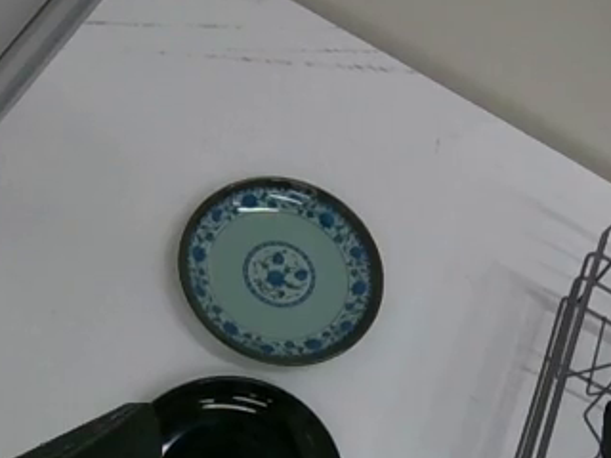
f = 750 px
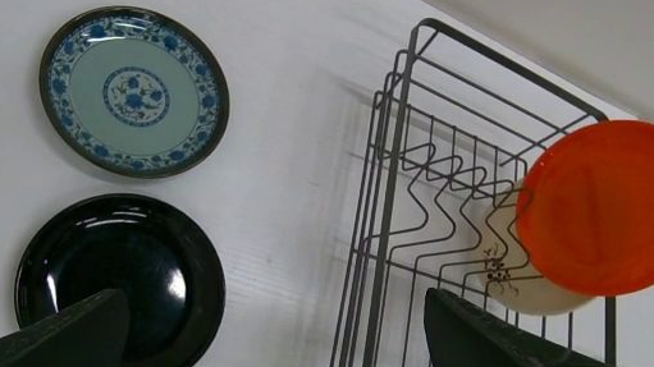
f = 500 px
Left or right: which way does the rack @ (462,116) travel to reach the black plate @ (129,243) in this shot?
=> left
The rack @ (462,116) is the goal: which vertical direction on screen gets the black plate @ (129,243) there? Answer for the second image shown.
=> up
